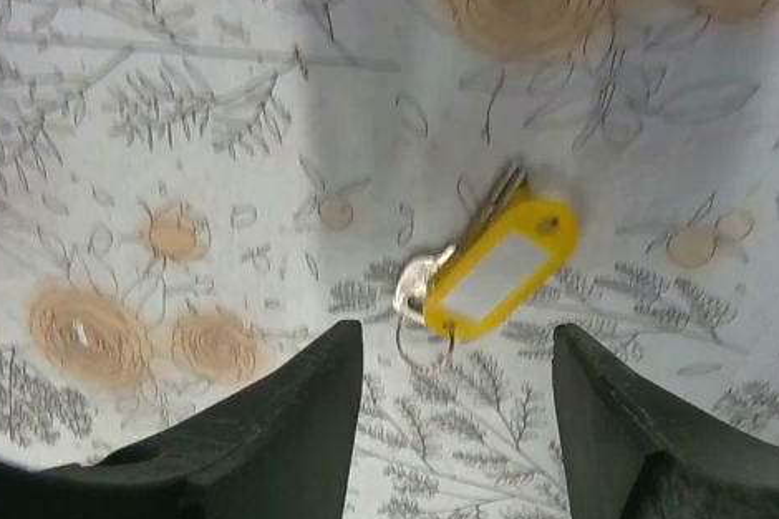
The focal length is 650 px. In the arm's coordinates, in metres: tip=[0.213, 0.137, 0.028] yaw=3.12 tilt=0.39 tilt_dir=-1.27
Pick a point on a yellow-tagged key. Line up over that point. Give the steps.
Yellow-tagged key: at (522, 237)
Going straight down, the gripper lands at: (468, 286)
Offset right in the image ≈ 0.014 m
Offset up in the image ≈ 0.014 m
Image right, in the arm's axes = (cos(yaw), sin(yaw)) = (cos(3.12), sin(3.12)) = (-1.000, 0.022)
Image up, in the arm's axes = (-sin(yaw), cos(yaw)) = (-0.022, -1.000)
Move = offset right × image right + offset up × image up = 0.014 × (-1.000, 0.022) + 0.014 × (-0.022, -1.000) = (-0.014, -0.014) m
New position = tip + move = (0.213, 0.137) + (-0.014, -0.014) = (0.199, 0.123) m
Distance to move = √((-0.014)² + (-0.014)²) = 0.01980 m
Already lined up (within 0.02 m)? 0.01980 < 0.02, so yes
